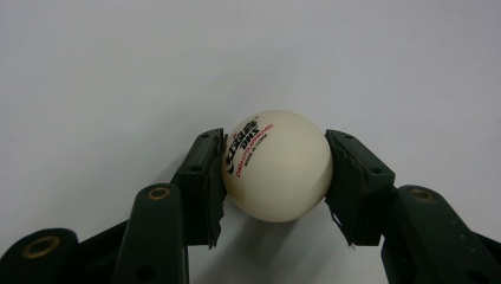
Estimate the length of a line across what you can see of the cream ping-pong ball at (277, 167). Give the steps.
Actual size ≈ 3.3 cm
Edges: (277, 110), (277, 221)
Apparent size = 221 - 110 = 111 px
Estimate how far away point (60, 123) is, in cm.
12.3
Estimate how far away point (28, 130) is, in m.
0.121
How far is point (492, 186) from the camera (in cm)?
12.3
